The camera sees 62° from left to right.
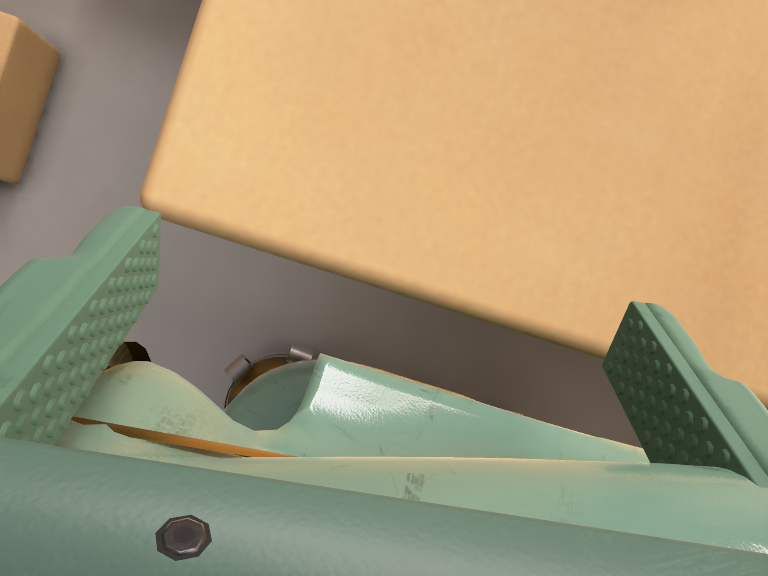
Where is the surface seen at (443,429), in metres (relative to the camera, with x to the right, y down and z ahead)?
(0.018, 0.042, 0.190)

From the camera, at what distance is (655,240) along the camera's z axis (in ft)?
1.128

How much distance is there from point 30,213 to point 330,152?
85.1 cm

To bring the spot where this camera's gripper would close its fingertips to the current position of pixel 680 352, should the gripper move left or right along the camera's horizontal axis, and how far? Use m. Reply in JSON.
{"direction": "right", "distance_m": 0.060}

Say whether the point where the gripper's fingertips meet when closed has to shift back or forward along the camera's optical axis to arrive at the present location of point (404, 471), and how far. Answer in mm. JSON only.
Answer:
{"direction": "back", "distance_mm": 59}

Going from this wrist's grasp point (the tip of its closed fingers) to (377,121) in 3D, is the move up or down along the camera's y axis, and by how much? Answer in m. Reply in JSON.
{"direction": "up", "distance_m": 0.089}

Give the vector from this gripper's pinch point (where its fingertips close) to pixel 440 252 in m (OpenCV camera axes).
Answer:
(0.027, -0.020, 0.184)

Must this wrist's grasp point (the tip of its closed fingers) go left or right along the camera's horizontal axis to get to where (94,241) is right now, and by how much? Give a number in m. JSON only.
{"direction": "left", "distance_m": 0.059}

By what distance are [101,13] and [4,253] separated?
16.03 inches

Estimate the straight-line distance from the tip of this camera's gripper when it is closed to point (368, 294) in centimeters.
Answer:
88.2

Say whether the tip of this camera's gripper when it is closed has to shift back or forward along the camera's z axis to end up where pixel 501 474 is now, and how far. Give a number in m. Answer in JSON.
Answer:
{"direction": "back", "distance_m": 0.058}

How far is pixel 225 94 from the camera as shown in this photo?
328mm

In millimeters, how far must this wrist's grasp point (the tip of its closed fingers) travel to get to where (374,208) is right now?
186

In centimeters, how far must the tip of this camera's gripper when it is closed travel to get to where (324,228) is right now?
18.6

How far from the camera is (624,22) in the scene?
34.2cm

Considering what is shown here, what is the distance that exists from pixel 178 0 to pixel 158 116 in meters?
0.187

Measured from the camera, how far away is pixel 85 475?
0.197ft

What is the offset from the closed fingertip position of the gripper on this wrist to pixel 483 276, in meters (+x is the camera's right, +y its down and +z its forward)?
(0.050, -0.007, 0.185)

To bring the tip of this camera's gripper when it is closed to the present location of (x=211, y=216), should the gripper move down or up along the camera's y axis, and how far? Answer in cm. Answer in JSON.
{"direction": "up", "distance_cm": 3.8}

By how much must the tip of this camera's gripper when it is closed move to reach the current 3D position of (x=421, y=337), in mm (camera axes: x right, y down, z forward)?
(59, 80, 888)
